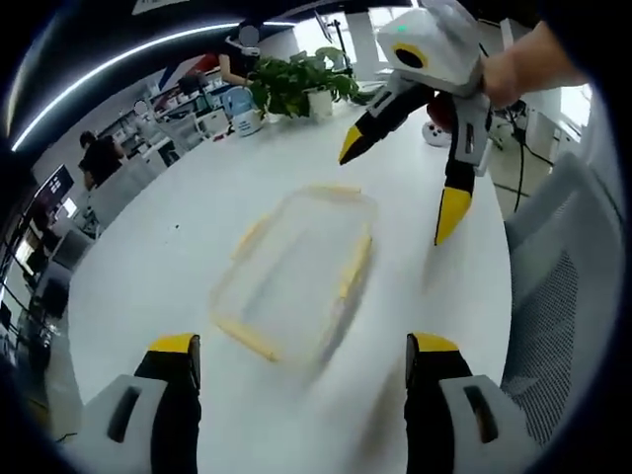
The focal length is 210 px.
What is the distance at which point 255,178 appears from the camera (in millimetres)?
449

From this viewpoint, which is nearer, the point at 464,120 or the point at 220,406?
the point at 464,120

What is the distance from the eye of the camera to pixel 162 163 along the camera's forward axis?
2.218m

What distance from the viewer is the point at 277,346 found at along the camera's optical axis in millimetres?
194

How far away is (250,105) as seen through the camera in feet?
2.169

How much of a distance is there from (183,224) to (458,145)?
0.484 m

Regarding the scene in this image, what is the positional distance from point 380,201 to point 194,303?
314mm

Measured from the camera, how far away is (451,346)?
0.078 metres

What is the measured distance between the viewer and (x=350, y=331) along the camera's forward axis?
19.1 centimetres

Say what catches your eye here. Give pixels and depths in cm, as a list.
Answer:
- round white table [178,247]: 34.6 cm

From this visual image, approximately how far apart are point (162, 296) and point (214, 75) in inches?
196.80

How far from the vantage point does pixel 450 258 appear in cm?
21.6

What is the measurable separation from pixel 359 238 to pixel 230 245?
0.644 feet

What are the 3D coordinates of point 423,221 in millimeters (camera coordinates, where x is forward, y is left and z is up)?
(263, -155, 24)

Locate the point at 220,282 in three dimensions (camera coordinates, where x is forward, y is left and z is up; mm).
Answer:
(266, 126, -60)

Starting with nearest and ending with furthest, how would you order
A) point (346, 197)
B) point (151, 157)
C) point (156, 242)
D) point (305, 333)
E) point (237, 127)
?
1. point (305, 333)
2. point (346, 197)
3. point (156, 242)
4. point (237, 127)
5. point (151, 157)

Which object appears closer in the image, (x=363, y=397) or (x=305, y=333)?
(x=363, y=397)

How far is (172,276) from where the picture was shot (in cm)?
29.5
